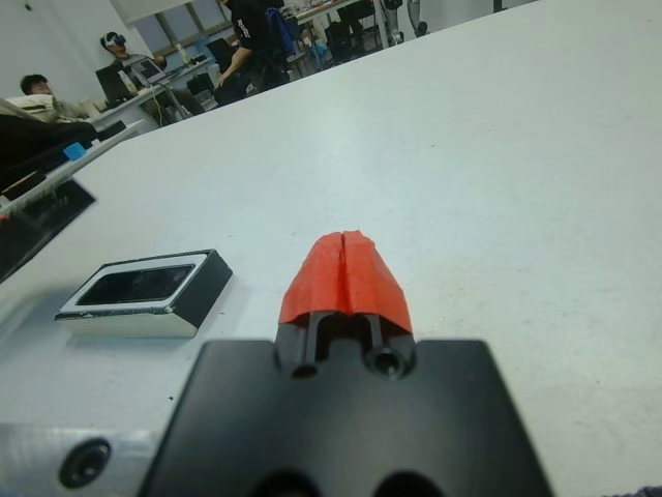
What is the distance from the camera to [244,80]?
2.091 meters

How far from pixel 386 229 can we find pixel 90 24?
374.8 centimetres

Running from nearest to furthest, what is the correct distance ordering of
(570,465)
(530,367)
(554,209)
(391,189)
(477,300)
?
(570,465) < (530,367) < (477,300) < (554,209) < (391,189)

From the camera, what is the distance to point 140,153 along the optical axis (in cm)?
59.6

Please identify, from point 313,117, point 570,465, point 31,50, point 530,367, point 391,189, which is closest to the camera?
point 570,465

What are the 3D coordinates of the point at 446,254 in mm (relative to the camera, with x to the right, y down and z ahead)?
(50, -7, 147)

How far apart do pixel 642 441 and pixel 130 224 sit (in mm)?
410

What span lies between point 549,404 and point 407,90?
1.133ft

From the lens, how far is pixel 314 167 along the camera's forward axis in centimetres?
27.8

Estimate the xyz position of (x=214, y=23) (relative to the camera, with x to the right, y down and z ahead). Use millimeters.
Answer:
(-1366, -2646, 3299)

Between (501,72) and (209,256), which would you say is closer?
(209,256)

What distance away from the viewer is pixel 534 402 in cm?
9.0

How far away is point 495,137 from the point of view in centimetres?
21.2

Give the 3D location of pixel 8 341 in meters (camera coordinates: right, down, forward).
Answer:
(-0.261, 0.057, 0.234)

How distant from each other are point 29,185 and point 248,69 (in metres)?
1.702

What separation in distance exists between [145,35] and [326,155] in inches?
153.82

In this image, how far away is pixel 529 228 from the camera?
14.1 centimetres

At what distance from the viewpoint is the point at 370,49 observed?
3.296 m

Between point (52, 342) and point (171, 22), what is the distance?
4.119 metres

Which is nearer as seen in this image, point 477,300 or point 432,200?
point 477,300

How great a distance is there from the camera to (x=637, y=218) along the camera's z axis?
125 mm

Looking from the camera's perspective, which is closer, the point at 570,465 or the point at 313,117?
the point at 570,465

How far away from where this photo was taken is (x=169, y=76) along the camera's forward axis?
2.402 metres
